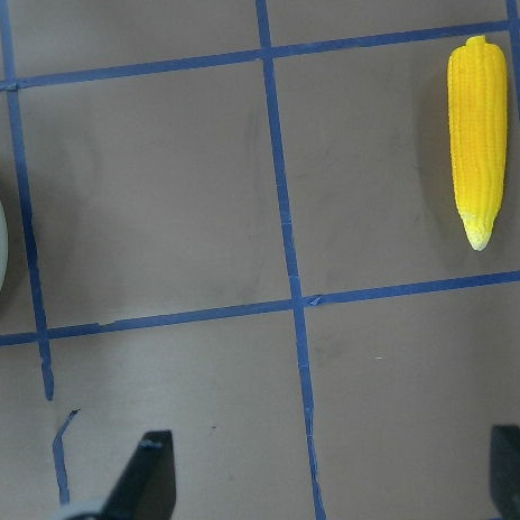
Question: Is the corn's width under 3cm?
Answer: No

Question: What is the longest dimension of the corn?
Answer: 18.8cm

Question: Camera distance of the corn?
Answer: 45.1cm

